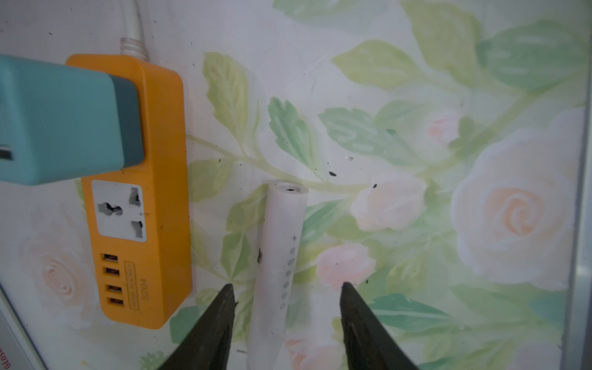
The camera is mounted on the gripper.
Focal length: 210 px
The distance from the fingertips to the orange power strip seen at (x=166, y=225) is 9 centimetres.
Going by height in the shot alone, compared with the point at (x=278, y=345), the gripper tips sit higher.
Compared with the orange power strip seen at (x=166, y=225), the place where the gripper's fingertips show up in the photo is lower.
